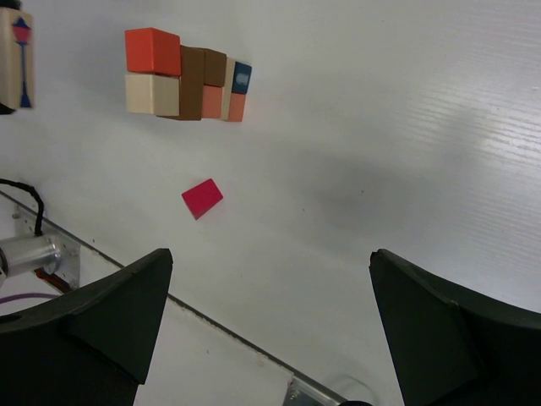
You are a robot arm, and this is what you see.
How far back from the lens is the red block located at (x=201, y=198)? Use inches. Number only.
15.7
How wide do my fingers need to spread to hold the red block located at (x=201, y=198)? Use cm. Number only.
4.2
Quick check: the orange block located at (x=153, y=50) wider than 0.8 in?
Yes.
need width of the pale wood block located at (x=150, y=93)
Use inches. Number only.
1.1
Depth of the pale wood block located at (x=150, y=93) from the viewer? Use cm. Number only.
24.8
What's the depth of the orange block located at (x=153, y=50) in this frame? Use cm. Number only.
24.0
